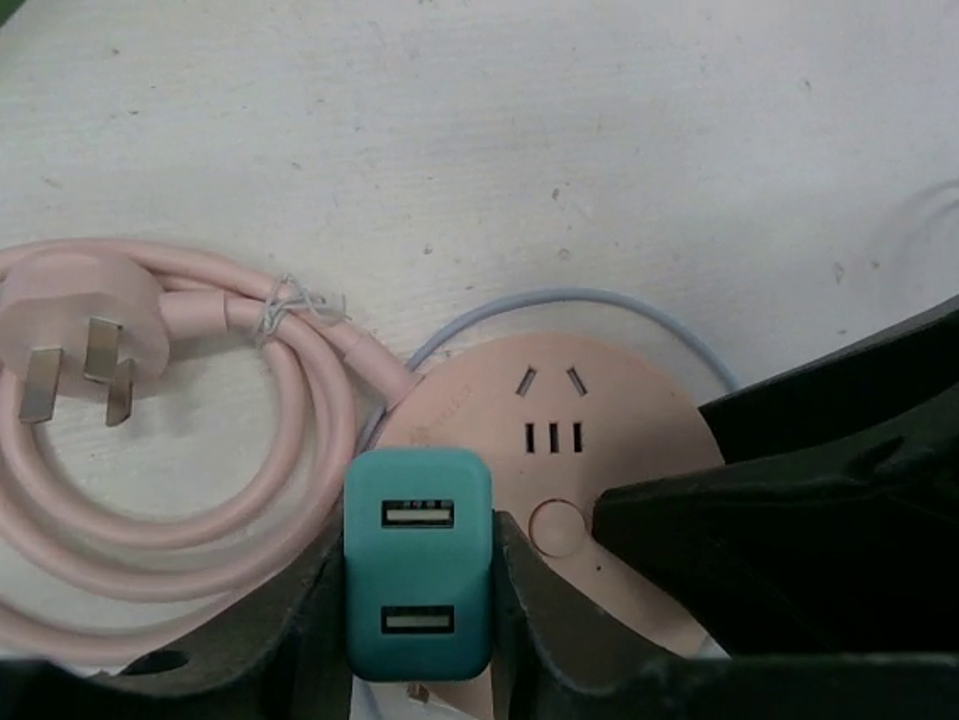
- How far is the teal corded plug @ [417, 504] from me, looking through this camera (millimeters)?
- About 113 millimeters.
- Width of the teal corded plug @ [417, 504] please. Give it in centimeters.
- Maybe 2.5 centimeters.
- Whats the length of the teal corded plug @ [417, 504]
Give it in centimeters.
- It's 4.0 centimeters long.
